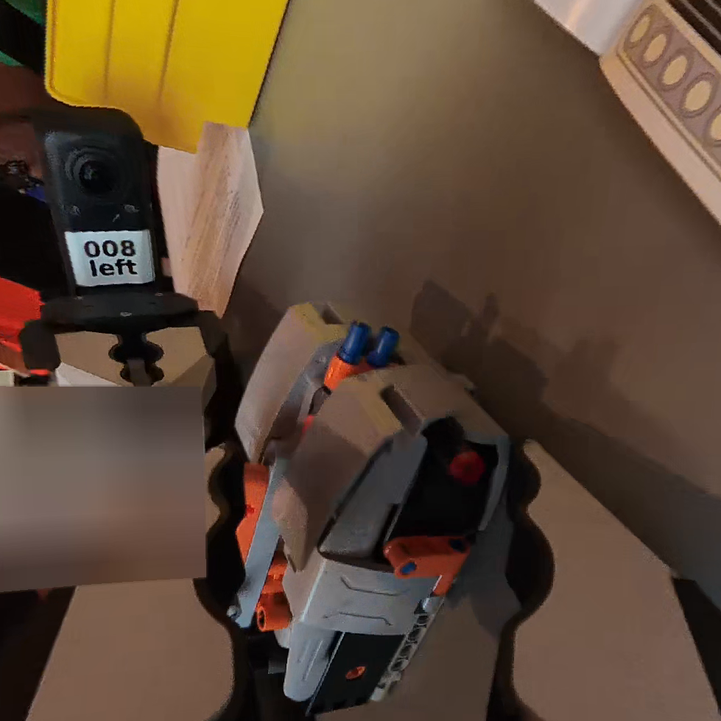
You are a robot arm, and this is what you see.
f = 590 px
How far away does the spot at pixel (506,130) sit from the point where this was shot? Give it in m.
I'd say 0.18 m.
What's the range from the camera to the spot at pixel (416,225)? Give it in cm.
Approximately 21 cm.
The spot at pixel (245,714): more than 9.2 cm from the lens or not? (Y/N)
N.
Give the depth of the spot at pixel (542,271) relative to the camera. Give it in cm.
Roughly 16 cm from the viewpoint.
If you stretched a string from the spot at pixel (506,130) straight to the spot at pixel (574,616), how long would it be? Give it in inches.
About 5 in apart.
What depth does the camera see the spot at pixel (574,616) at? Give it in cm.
8 cm.
